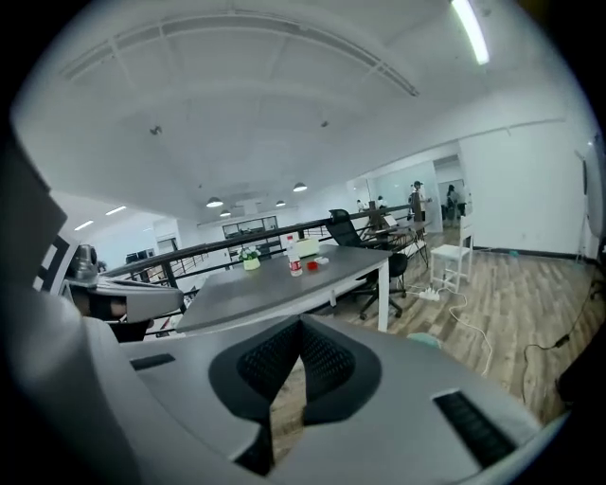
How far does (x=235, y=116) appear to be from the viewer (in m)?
2.083

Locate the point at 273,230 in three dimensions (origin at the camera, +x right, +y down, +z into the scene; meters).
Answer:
(-0.288, -0.112, 1.405)

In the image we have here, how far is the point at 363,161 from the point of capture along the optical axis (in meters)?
3.322

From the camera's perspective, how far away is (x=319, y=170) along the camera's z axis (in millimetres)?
4660

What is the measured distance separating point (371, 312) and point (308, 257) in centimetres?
91.8

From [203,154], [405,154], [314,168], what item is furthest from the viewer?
[314,168]

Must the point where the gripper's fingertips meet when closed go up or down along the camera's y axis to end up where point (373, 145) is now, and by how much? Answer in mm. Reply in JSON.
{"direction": "up", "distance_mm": 2417}

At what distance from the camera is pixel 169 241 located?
441.0 cm

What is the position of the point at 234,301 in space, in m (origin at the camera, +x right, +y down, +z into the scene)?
(-0.299, 0.264, 0.572)

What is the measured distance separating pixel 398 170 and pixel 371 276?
476.2 cm

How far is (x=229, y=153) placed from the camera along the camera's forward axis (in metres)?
3.146

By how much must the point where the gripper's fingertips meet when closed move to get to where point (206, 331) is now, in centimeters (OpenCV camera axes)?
(-35.4, 28.6, 32.7)

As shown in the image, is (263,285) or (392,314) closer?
(263,285)

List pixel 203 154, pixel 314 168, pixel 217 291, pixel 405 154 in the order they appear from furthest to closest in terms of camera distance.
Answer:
pixel 314 168 → pixel 203 154 → pixel 405 154 → pixel 217 291

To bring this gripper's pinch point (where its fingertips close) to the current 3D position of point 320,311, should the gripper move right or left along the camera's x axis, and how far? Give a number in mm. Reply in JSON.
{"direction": "right", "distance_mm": 218}

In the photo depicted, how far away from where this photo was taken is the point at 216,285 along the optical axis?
0.811 meters

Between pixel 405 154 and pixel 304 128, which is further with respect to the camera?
pixel 304 128

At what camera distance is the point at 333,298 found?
1.558 metres

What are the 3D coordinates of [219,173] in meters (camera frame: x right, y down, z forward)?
(-2.542, -2.092, 3.800)

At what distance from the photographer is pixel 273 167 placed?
172.86 inches

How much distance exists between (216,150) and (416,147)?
14.674 ft

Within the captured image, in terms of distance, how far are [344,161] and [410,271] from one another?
3423 millimetres

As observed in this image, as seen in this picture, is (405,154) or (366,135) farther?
(366,135)

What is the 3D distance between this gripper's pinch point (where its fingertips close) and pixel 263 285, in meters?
0.662

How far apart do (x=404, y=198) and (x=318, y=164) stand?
3.160m

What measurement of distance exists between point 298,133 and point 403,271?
369.9cm

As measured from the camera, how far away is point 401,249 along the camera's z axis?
2499 millimetres
